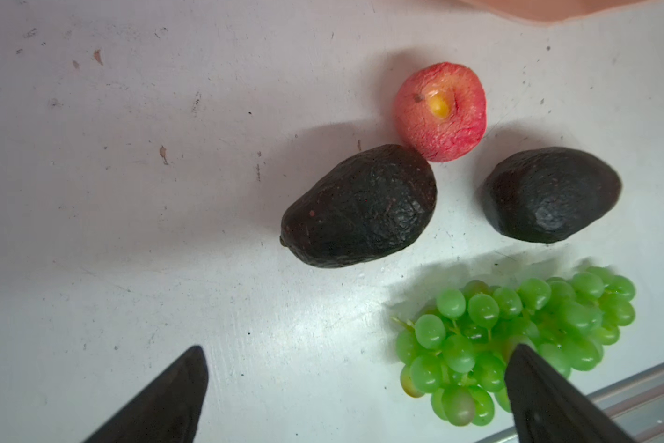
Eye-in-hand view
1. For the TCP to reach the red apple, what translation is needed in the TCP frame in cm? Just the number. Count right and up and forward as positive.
(5.2, 5.0, 11.9)
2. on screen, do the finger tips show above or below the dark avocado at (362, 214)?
below
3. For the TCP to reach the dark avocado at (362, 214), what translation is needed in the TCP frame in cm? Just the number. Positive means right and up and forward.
(0.6, 0.4, 7.7)
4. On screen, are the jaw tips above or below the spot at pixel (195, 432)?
above
